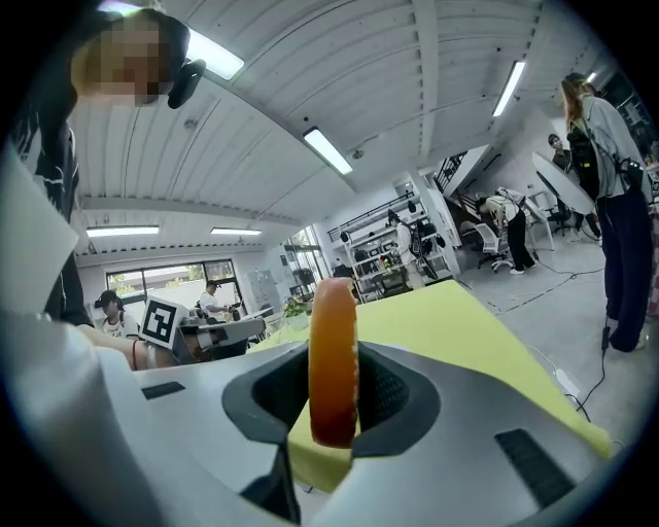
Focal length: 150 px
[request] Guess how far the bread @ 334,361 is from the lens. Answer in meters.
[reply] about 0.078 meters
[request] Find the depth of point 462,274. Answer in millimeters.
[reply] about 2689 millimeters
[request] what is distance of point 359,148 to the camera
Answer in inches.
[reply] about 95.1 inches
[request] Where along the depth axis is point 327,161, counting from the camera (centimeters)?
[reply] about 234.2 centimeters
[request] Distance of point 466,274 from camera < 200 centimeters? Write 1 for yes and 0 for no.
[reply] 0
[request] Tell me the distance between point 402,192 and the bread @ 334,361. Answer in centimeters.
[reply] about 646.8 centimeters
